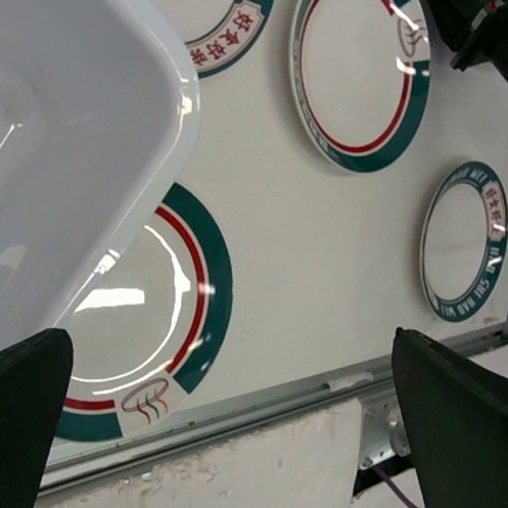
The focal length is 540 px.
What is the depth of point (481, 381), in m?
0.101
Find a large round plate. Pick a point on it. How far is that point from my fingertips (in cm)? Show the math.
Where the fingertips would meet: at (229, 338), depth ≈ 14.9 cm
Large round plate: at (147, 332), depth ≈ 41.6 cm
Forward = object depth - fingertip depth = 41.6 - 14.9 = 26.7 cm
Right of the fingertips ≈ -7.4 cm
Down from the fingertips ≈ 2.5 cm
Total distance = sqrt(forward^2 + right^2 + down^2) = sqrt(26.7^2 + (-7.4)^2 + 2.5^2) = 27.8 cm
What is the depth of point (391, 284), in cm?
60.6
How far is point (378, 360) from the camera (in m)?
0.616
